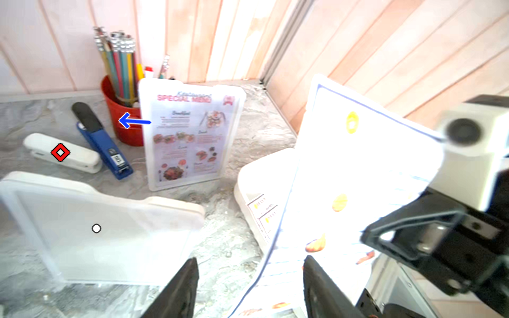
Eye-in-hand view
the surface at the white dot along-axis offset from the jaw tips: 0.07 meters
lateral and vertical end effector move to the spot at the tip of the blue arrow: 0.24 meters left / 0.00 meters up
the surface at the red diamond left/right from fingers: 0.33 meters left
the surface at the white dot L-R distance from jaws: 0.16 meters left
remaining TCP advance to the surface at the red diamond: 0.22 meters
